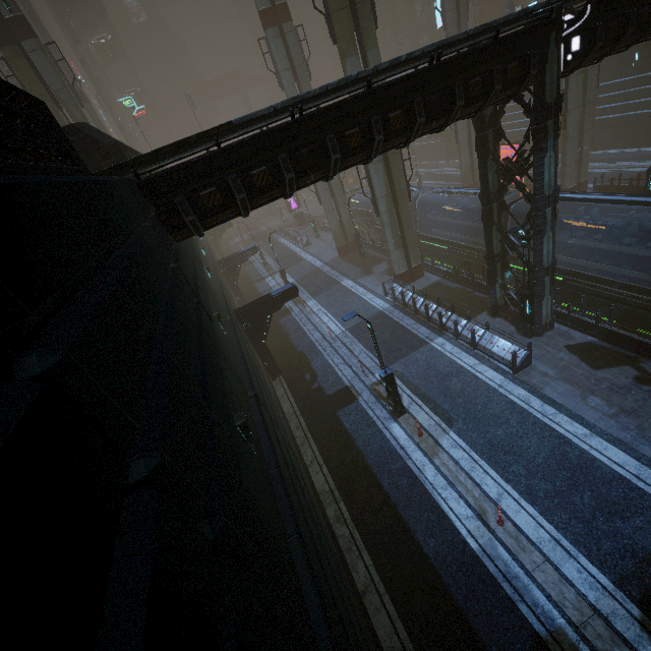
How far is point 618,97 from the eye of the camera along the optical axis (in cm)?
2994

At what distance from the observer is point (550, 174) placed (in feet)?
38.9

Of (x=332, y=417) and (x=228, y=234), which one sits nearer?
(x=332, y=417)

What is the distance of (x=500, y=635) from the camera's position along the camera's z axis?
7.98m

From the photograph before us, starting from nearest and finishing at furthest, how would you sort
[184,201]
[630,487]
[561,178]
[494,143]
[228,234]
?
[184,201]
[630,487]
[494,143]
[561,178]
[228,234]

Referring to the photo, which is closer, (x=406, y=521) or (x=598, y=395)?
(x=406, y=521)

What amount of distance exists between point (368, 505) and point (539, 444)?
6.38 metres

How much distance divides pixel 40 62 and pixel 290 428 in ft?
87.5

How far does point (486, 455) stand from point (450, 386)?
3.66 metres

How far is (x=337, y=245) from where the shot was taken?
31.8 meters

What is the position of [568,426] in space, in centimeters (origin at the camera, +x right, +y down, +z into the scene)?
(862, 360, 1157)

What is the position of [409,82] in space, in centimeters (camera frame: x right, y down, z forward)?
(213, -615, 826)

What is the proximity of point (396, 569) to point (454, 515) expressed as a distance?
245 cm

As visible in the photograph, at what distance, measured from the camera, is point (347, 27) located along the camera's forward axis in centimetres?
1612

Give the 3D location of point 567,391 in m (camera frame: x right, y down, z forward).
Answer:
(9.43, 2.56, 12.71)

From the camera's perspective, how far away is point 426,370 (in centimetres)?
1608

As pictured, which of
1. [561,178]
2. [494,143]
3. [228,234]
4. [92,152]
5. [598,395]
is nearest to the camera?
[92,152]

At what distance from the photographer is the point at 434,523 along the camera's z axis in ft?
34.3

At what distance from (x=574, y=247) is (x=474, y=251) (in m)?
5.34

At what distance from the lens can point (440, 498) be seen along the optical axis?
11000 mm

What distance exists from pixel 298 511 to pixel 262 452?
1.42 meters

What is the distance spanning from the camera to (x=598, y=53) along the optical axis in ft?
34.6

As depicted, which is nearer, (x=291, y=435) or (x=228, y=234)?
(x=291, y=435)
